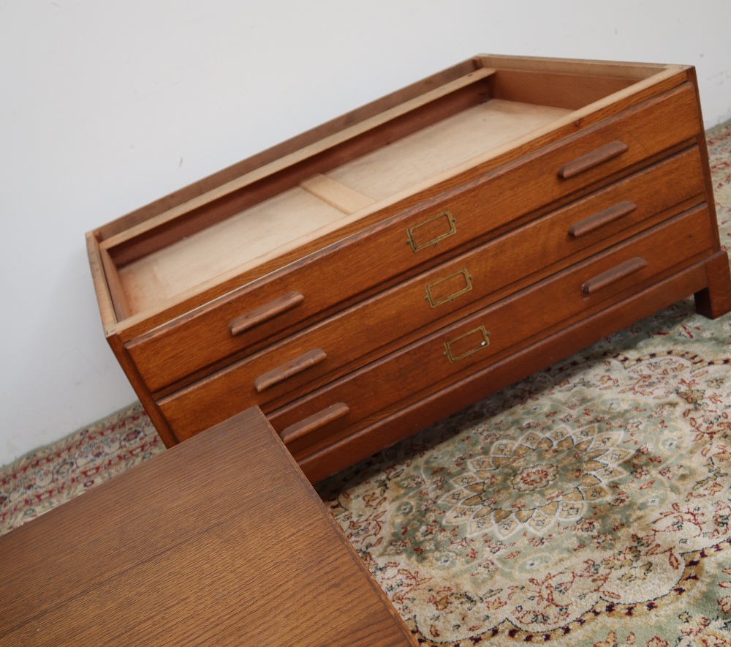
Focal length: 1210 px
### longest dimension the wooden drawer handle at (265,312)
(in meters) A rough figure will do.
About 0.1 m

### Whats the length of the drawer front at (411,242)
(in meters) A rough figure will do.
About 0.9 m

